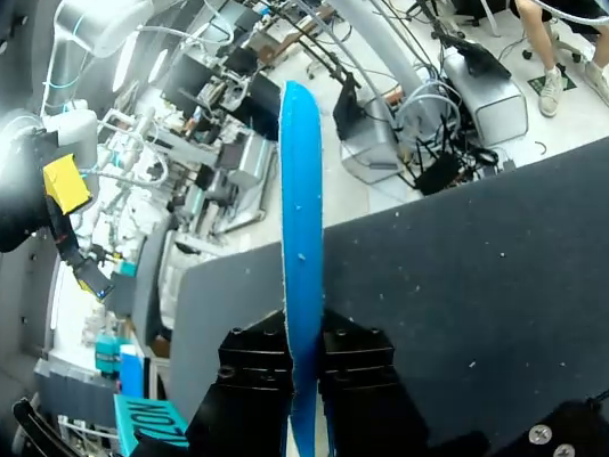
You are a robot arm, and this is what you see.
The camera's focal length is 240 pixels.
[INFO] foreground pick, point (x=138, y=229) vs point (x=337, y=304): point (x=337, y=304)
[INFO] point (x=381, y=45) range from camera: 60 cm
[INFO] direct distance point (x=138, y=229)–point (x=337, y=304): 513 cm
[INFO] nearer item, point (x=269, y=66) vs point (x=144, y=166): point (x=144, y=166)
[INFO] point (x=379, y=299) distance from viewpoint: 18 cm
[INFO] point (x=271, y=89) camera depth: 200 cm
